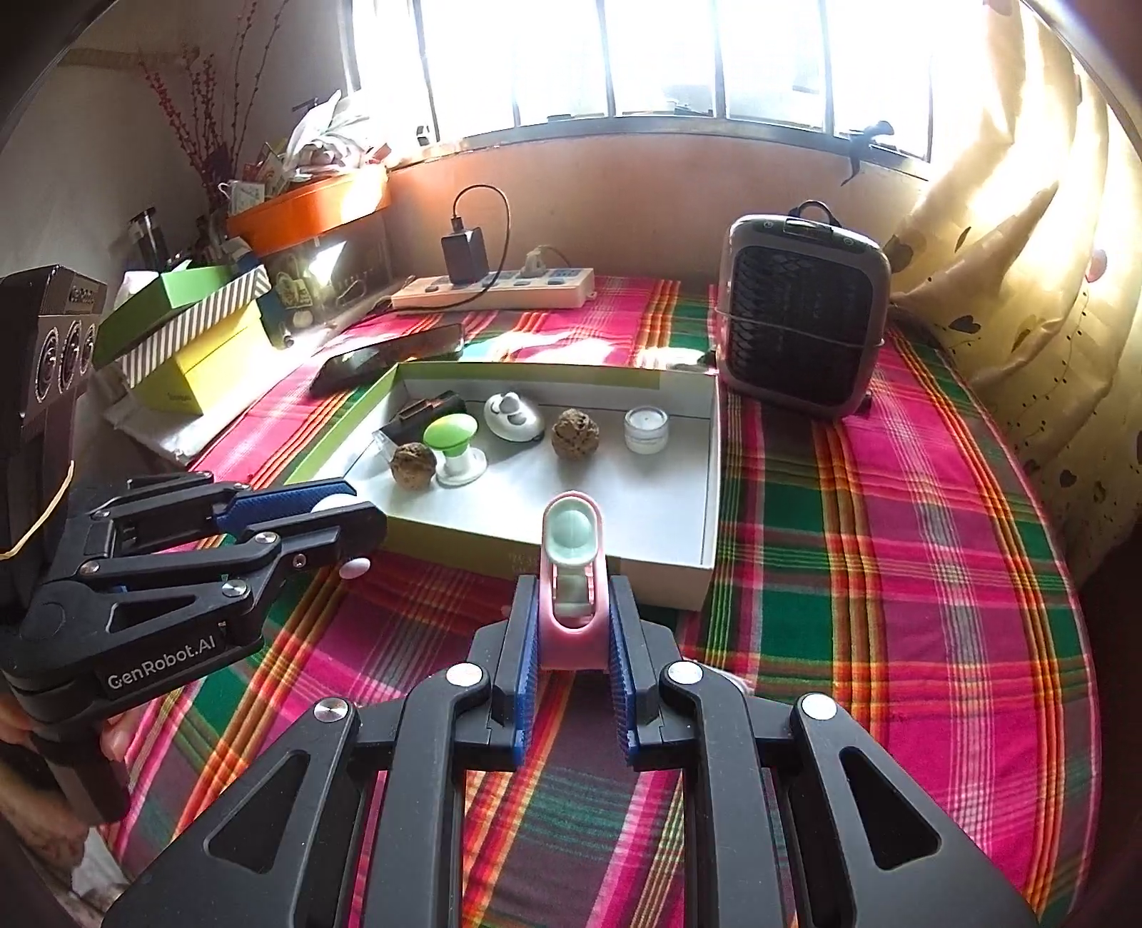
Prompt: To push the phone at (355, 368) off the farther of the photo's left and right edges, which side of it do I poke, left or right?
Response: left

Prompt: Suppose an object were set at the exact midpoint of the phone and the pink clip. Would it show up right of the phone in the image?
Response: yes

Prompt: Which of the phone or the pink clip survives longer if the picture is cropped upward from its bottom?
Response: the phone

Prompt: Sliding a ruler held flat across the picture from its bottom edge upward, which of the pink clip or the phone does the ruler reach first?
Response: the pink clip

